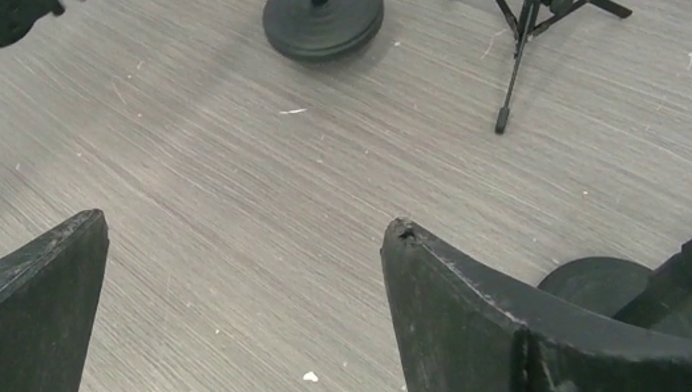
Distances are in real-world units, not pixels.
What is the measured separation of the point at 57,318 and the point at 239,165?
16.60 inches

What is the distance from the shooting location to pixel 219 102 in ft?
1.83

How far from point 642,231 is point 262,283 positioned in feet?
0.96

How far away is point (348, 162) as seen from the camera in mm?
516

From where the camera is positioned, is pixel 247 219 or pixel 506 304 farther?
pixel 247 219

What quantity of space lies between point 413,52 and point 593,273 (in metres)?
0.25

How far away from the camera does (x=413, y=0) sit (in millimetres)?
591

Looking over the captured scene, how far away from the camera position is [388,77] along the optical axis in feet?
1.81

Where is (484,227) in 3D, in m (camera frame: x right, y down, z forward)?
(0.107, 0.024, 0.482)

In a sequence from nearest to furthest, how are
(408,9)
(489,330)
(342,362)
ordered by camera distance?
(489,330), (342,362), (408,9)

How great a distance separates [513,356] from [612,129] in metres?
0.48

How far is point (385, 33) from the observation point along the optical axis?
575 millimetres

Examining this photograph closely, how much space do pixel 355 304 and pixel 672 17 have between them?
1.262ft

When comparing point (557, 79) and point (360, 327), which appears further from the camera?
point (557, 79)

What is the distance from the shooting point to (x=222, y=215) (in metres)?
0.50

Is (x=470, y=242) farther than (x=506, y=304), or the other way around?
(x=470, y=242)

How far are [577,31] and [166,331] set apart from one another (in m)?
0.45

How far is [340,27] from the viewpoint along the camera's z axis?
1.657 feet

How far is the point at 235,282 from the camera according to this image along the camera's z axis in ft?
1.56

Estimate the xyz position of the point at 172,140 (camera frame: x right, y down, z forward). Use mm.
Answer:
(-171, -54, 543)

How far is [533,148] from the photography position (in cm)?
50.8

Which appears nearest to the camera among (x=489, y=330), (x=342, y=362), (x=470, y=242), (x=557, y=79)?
(x=489, y=330)

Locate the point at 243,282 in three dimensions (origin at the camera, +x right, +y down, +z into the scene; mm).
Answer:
(-86, 72, 476)
